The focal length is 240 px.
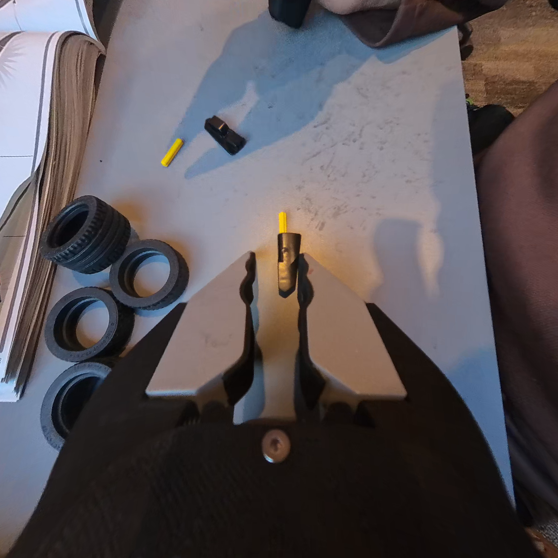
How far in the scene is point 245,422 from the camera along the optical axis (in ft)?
0.440

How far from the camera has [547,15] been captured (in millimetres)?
1073

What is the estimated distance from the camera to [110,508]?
0.042 meters

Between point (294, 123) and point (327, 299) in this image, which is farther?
point (294, 123)

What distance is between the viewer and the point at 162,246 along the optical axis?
145 millimetres

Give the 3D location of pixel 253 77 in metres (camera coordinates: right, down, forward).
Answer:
(-0.020, -0.161, 0.191)

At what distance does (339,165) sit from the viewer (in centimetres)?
17.0

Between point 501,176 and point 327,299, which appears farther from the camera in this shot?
point 501,176

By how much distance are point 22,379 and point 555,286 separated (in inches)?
11.82

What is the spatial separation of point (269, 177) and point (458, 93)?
0.158m

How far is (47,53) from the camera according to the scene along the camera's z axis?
156mm

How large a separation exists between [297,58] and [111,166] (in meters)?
0.170

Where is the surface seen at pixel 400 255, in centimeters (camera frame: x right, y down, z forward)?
(7.7, -1.5, 15.4)

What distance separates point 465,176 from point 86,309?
0.265 metres

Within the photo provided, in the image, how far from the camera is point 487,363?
13.7 centimetres

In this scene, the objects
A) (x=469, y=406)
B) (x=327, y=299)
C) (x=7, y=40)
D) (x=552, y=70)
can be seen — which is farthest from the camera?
(x=552, y=70)

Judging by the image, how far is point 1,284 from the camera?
140 mm

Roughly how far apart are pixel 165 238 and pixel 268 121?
117 mm

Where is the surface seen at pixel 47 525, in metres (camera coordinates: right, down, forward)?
(-0.041, 0.044, 0.043)

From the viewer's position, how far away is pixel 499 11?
108.4cm

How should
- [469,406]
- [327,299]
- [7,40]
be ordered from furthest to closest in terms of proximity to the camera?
[7,40] > [469,406] > [327,299]

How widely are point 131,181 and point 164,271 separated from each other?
7.5 centimetres

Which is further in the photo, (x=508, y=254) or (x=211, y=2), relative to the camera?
(x=211, y=2)
